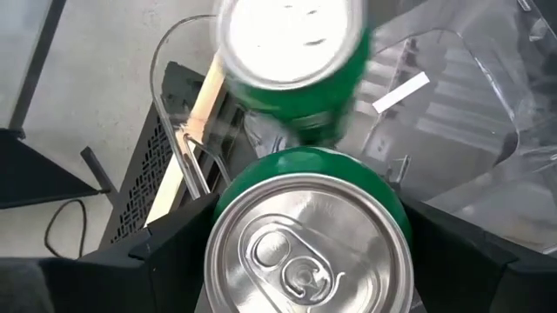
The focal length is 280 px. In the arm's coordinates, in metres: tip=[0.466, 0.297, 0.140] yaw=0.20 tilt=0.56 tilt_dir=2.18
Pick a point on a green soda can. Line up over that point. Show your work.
Green soda can: at (305, 252)
Going straight down, the gripper lands at: (307, 208)
Gap right in the picture ≈ 0.005 m
Gap up in the picture ≈ -0.011 m
Picture right, in the arm's axes = (cos(yaw), sin(yaw)) = (cos(0.20), sin(0.20)) = (0.980, 0.199)
Picture up, in the arm's axes = (-sin(yaw), cos(yaw)) = (-0.199, 0.980)
Move = gap right × picture right + gap up × picture up = 0.005 × (0.980, 0.199) + (-0.011) × (-0.199, 0.980) = (0.007, -0.010) m
Goal = tip + move = (0.466, 0.297) + (0.007, -0.010) = (0.473, 0.287) m
Length of the move = √(0.007² + (-0.010)²) = 0.012 m
Lined up before moving (within 0.02 m)? 0.012 < 0.02, so yes
